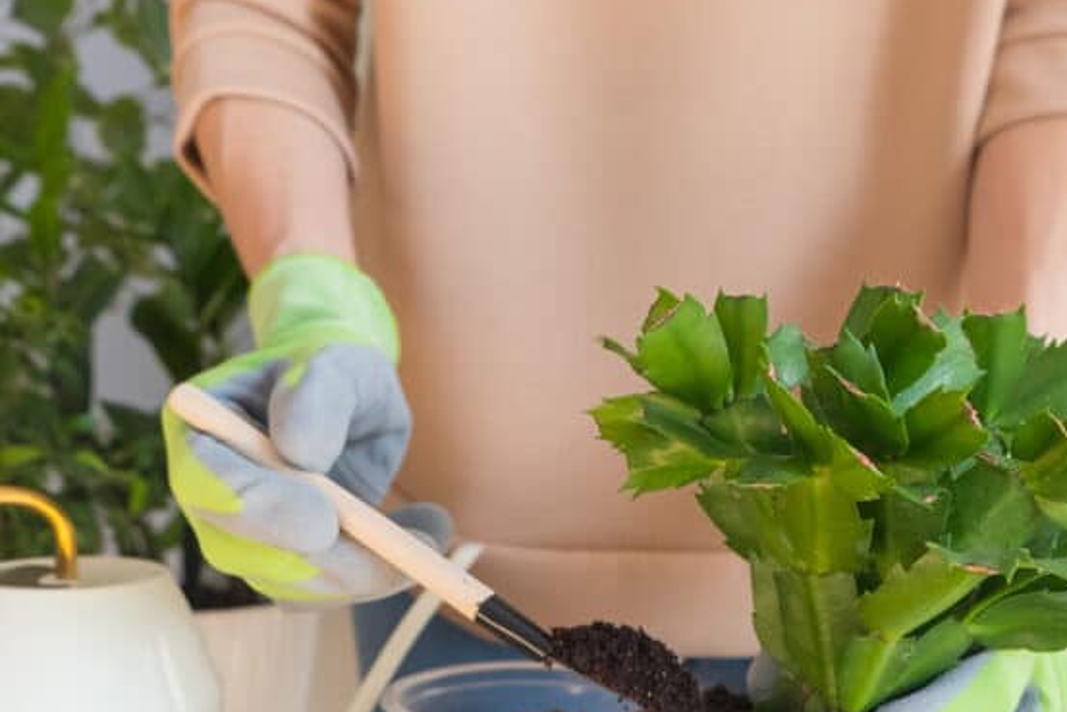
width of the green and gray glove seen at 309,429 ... 10.7cm.
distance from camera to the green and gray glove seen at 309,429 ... 104.2cm.
